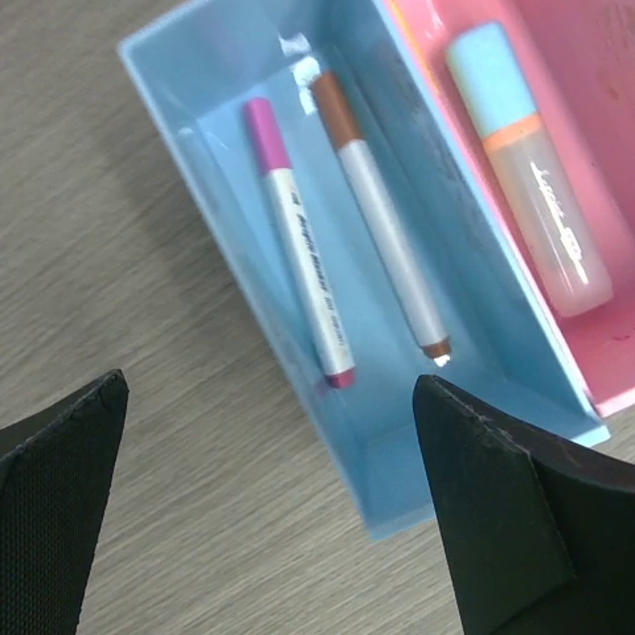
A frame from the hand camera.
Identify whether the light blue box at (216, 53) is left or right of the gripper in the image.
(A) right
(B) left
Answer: B
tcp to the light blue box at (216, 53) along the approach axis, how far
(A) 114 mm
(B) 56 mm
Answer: A
